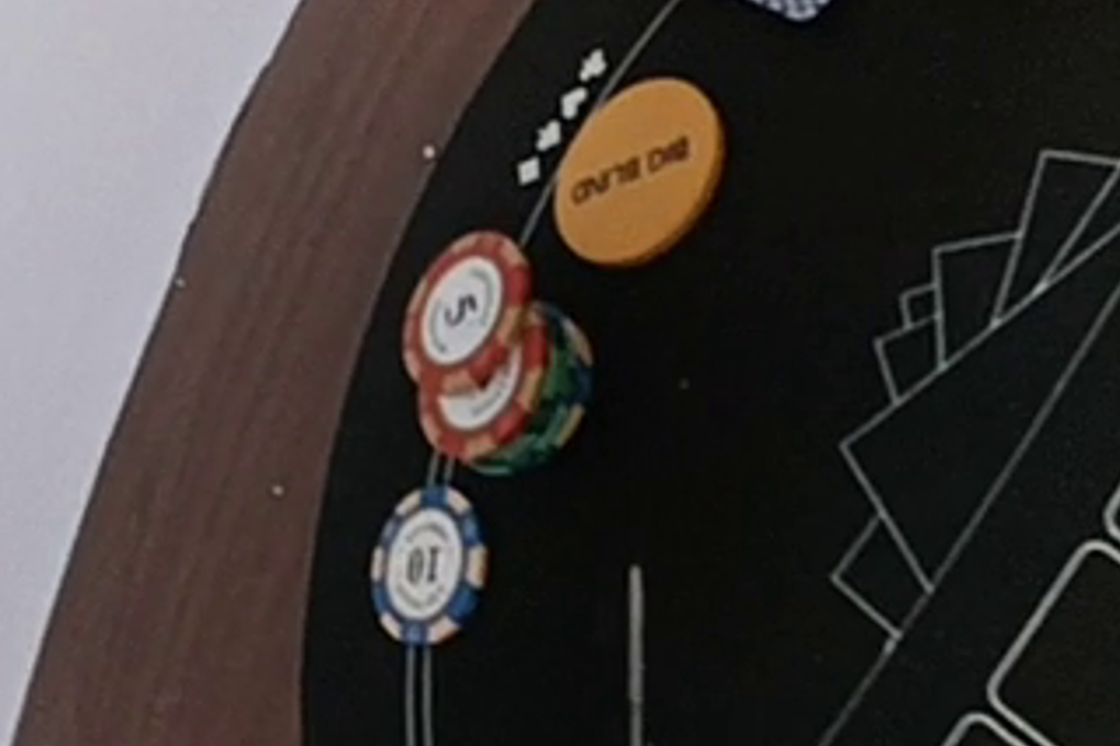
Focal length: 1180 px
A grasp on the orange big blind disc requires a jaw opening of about 4.9 centimeters.
